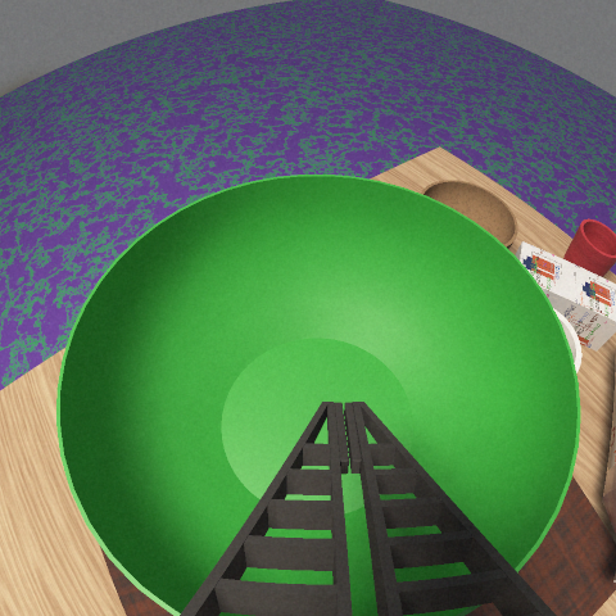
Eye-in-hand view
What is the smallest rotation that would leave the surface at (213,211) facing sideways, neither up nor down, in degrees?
2
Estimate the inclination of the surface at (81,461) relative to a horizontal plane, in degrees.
86
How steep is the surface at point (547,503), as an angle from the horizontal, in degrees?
88
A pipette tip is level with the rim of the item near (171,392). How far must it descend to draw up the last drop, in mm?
91
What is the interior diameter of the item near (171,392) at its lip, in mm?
230
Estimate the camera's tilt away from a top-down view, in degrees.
35
